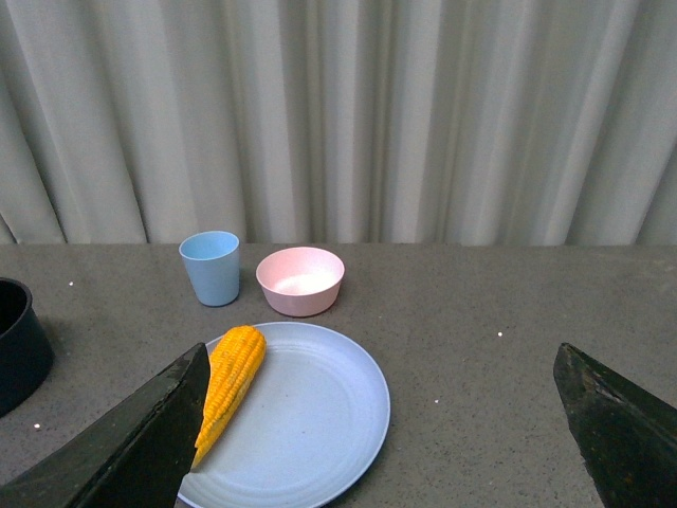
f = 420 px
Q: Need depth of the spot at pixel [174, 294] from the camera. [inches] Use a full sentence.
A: From the viewpoint of this photo, the spot at pixel [174, 294] is 23.6 inches away.
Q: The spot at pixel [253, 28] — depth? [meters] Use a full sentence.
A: The estimated depth of the spot at pixel [253, 28] from the camera is 0.570 meters.
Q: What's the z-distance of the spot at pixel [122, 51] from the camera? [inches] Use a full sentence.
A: The estimated depth of the spot at pixel [122, 51] from the camera is 22.9 inches.
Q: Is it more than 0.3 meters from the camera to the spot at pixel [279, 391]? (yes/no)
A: yes
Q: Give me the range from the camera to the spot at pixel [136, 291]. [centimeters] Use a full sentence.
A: From the viewpoint of this photo, the spot at pixel [136, 291] is 60.7 centimeters away.
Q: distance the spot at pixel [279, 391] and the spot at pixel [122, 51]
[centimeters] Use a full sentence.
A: A straight line from the spot at pixel [279, 391] to the spot at pixel [122, 51] would be 51.1 centimeters long.
